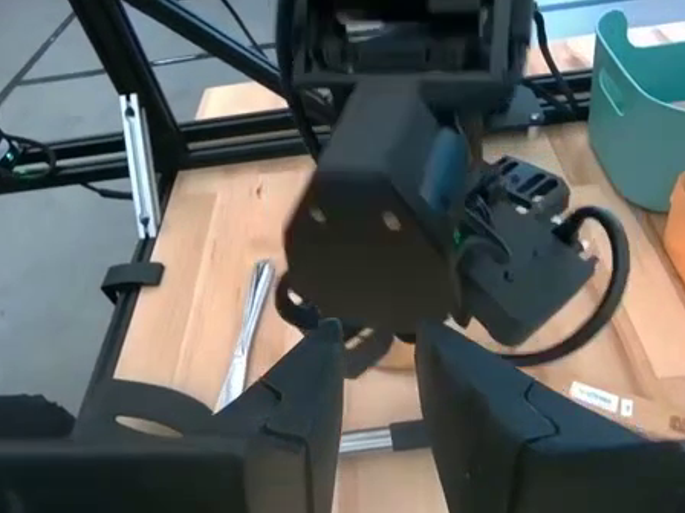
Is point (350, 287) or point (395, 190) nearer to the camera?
point (395, 190)

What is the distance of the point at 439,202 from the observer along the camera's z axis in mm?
153

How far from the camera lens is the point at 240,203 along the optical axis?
543 mm

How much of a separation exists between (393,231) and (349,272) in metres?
0.027

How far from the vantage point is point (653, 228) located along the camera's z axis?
0.442m

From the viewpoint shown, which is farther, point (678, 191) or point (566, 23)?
point (566, 23)

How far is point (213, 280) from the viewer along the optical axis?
1.565 ft

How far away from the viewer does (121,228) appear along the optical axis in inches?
71.09

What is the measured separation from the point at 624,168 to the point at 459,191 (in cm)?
35.6

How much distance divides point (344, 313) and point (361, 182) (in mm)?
64

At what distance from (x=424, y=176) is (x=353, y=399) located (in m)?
0.262

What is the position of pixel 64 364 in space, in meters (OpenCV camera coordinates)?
(-0.820, 0.318, 1.451)

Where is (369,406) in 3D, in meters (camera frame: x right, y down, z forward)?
(0.020, 0.113, 0.373)

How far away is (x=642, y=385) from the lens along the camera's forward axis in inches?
13.97

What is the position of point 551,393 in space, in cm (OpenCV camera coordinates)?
(3.0, 2.0, 7.2)

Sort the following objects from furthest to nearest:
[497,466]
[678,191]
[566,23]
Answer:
[566,23]
[678,191]
[497,466]

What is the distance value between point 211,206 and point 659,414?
0.449 metres

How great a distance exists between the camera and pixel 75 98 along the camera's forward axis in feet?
8.306

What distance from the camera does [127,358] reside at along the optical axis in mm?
433

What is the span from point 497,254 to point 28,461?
0.214 metres

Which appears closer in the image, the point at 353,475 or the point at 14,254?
the point at 353,475

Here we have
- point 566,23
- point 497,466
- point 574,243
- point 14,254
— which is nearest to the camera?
point 497,466

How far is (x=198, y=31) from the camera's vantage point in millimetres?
471
